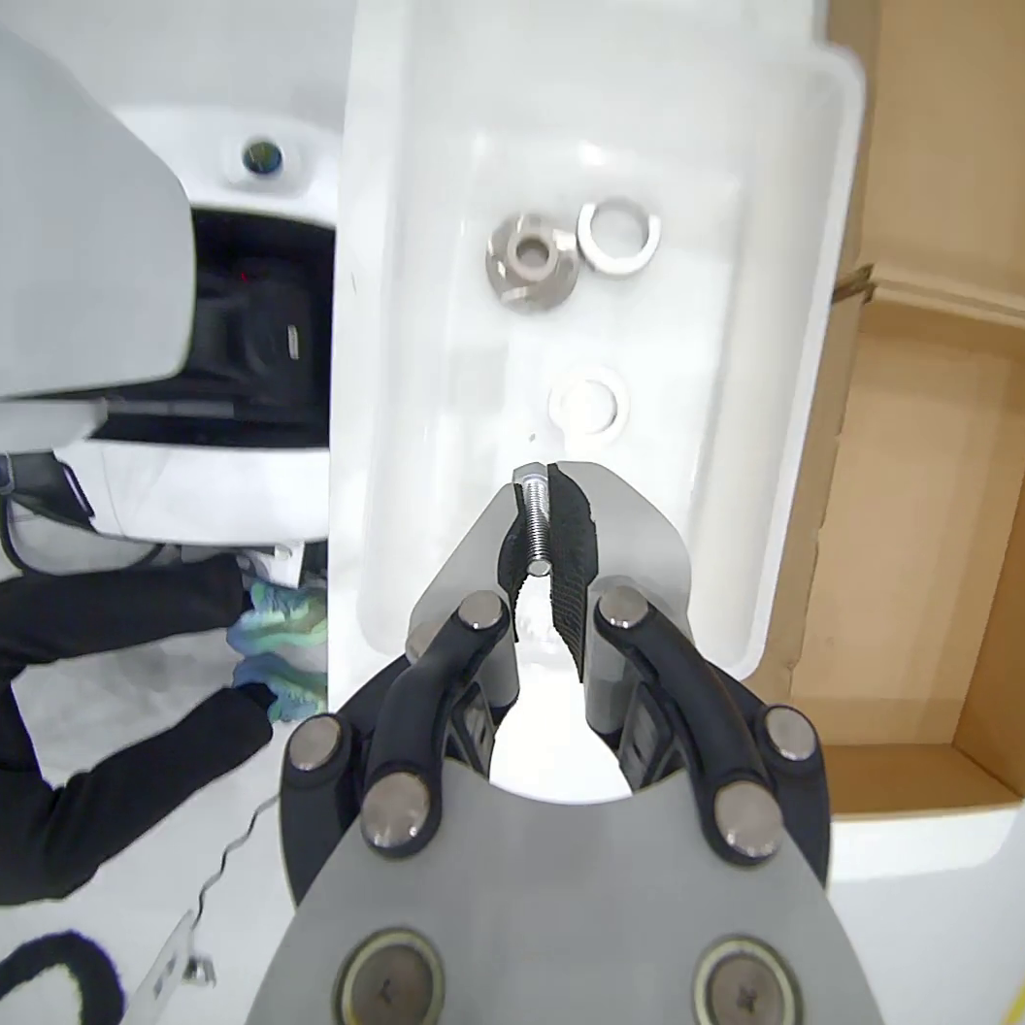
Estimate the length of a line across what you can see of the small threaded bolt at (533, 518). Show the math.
Physical span ≈ 3.0 cm
Endpoints: (529, 464), (539, 576)
Span in the image = √((539 − 529)² + (576 − 464)²) = 112 px
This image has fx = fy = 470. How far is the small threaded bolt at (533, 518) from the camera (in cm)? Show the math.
Distance = focal length × physical span ÷ span in the image = 470 × 3.0 ÷ 112 = 12.6 cm
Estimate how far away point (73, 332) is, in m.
0.23
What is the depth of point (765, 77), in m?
0.28
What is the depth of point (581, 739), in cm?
33.9
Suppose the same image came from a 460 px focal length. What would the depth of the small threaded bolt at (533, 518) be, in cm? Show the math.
Distance = focal length × physical span ÷ span in the image = 460 × 3.0 ÷ 112 = 12.3 cm
